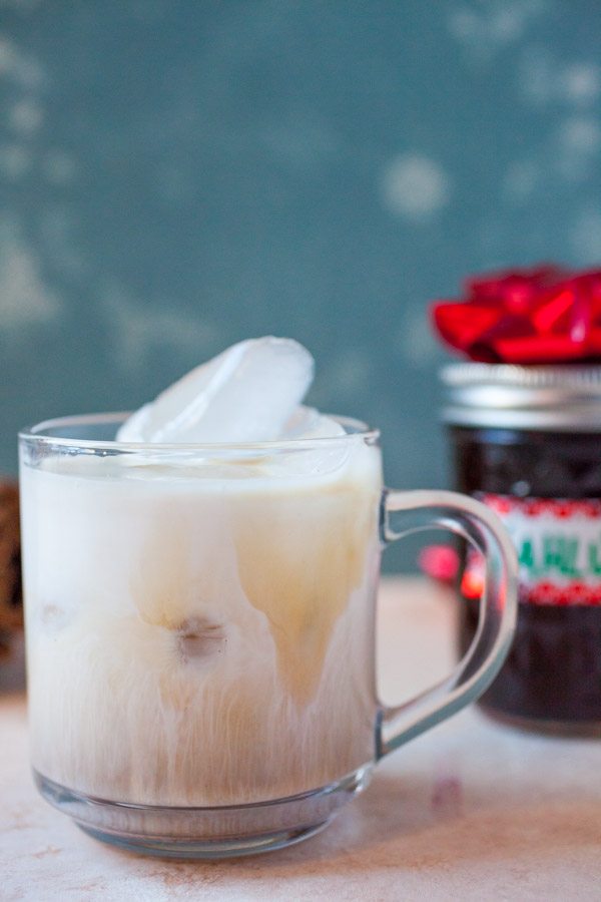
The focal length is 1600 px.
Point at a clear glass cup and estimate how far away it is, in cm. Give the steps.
Pixel: (220, 630)
Edges: (28, 679), (513, 558)
Size in pixels = √((513 - 28)² + (679 - 558)²) = 500 px
True size ≈ 11.1 cm
Depth = focal length × true size / size in pixels = 1600 × 11.1 / 500 = 35.5 cm
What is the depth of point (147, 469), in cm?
34.8
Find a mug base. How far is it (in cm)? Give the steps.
Pixel: (204, 822)
Edges: (54, 807), (367, 783)
Size in pixels = √((367 - 54)² + (807 - 783)²) = 314 px
True size ≈ 7.1 cm
Depth = focal length × true size / size in pixels = 1600 × 7.1 / 314 = 36.2 cm
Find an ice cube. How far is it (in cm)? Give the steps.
Pixel: (229, 396)
Edges: (117, 438), (312, 364)
Size in pixels = √((312 - 117)² + (438 - 364)²) = 209 px
True size ≈ 4.9 cm
Depth = focal length × true size / size in pixels = 1600 × 4.9 / 209 = 37.5 cm
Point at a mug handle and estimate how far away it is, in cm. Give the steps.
Pixel: (490, 607)
Edges: (440, 722), (464, 495)
Size in pixels = √((464 - 440)² + (722 - 495)²) = 228 px
True size ≈ 5.6 cm
Depth = focal length × true size / size in pixels = 1600 × 5.6 / 228 = 39.3 cm
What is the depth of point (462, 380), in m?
0.467
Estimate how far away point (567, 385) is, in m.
0.442
